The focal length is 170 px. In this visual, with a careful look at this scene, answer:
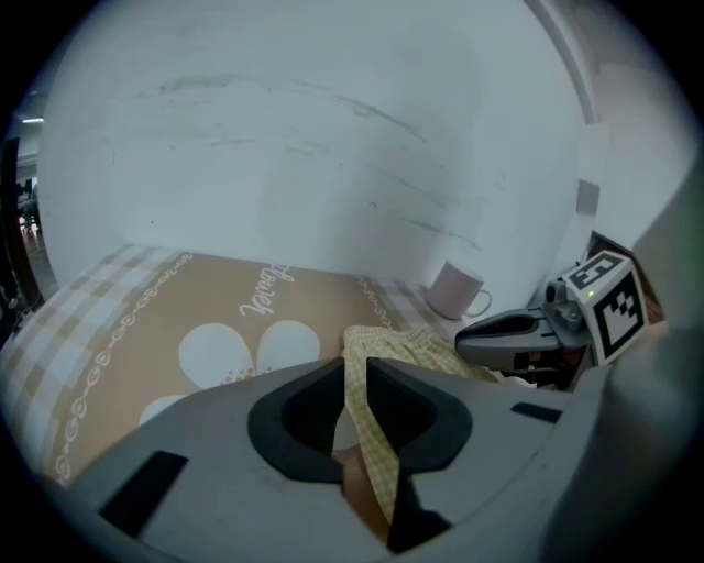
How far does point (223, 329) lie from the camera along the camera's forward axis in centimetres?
13.7

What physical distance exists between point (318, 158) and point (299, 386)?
273 millimetres

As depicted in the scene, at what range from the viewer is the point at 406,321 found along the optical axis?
0.804 ft

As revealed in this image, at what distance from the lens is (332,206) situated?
25.4 cm

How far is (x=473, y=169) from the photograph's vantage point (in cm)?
27.5

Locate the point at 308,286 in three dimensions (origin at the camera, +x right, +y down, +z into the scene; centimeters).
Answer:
(-7.1, 1.0, 24.8)

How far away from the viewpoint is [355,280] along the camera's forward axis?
0.309 metres

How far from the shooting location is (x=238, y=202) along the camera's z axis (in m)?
0.210

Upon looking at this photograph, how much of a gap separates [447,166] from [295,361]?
1.303ft

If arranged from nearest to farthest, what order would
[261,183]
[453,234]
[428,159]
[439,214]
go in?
1. [261,183]
2. [428,159]
3. [439,214]
4. [453,234]

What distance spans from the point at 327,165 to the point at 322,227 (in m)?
0.098

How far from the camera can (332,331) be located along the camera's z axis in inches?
7.33

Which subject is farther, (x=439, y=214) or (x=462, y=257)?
(x=462, y=257)

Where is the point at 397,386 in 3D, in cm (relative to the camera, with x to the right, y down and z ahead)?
(2.1, 5.2, 7.1)

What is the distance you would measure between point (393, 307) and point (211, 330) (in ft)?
0.809

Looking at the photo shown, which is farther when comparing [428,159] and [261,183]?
[428,159]

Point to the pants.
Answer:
(409, 349)

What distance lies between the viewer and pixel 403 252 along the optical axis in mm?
333
